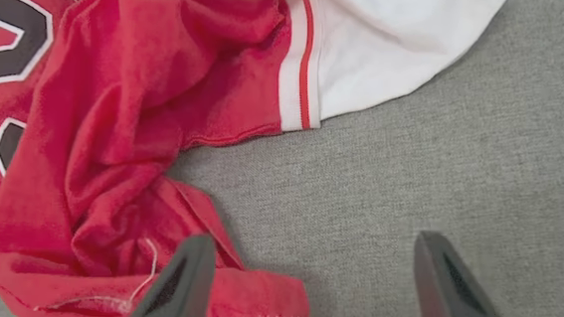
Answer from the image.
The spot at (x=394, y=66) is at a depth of 209 millimetres.
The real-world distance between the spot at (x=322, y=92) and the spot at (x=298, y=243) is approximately 67 millimetres.
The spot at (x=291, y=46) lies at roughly 221 millimetres from the camera.
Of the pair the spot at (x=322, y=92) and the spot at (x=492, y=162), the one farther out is the spot at (x=322, y=92).
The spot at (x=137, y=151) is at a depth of 203 millimetres.
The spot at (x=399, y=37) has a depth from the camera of 201 millimetres.
